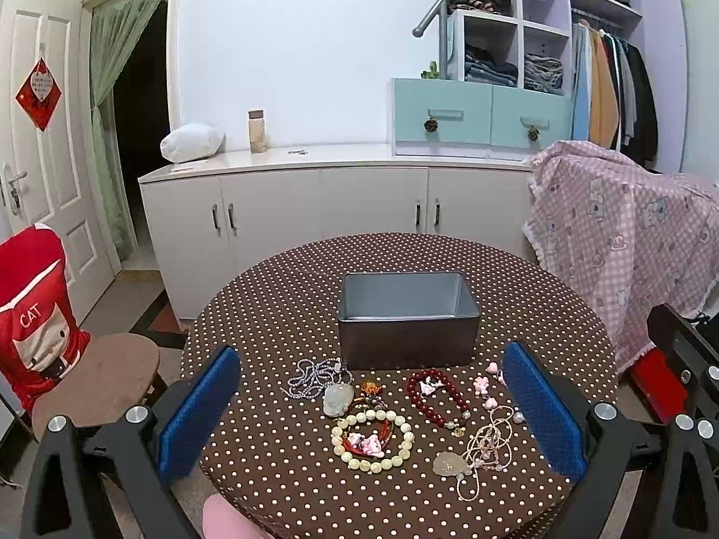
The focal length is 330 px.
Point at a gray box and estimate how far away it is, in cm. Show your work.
Pixel: (408, 320)
Endpoints: (338, 321), (479, 320)
Size in the image = √((479 - 338)² + (321 - 320)²) = 141 px
Actual size ≈ 13.8 cm
Distance = focal length × actual size / size in the image = 330 × 13.8 / 141 = 32.3 cm
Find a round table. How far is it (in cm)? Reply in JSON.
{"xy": [274, 307], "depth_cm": 43.6}
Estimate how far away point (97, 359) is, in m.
0.621
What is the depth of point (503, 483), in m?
0.203
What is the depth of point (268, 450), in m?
0.237
